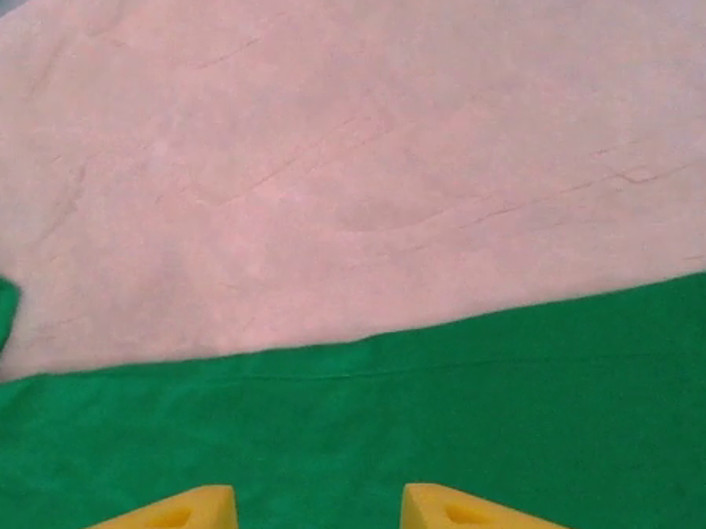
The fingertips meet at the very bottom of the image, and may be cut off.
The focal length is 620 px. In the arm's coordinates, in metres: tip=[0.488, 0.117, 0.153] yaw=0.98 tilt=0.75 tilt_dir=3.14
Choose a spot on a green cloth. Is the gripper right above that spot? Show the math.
Green cloth: pixel (645, 416)
Where the gripper would land: (499, 436)
Error right in the image: about 0.045 m
Error up in the image: about 0.007 m
Image right, in the arm's axes = (cos(yaw), sin(yaw)) = (cos(0.98), sin(0.98)) = (0.557, 0.830)
Image up, in the arm's axes = (-sin(yaw), cos(yaw)) = (-0.830, 0.557)
Move = error right * image right + error up * image up = 0.045 * (0.557, 0.830) + 0.007 * (-0.830, 0.557) = (0.019, 0.041) m
New position = tip + move = (0.488, 0.117) + (0.019, 0.041) = (0.507, 0.158) m
Length of the move = sqrt(0.019^2 + 0.041^2) = 0.045 m
Lined up (within 0.02 m)? 0.045 >= 0.02, so no
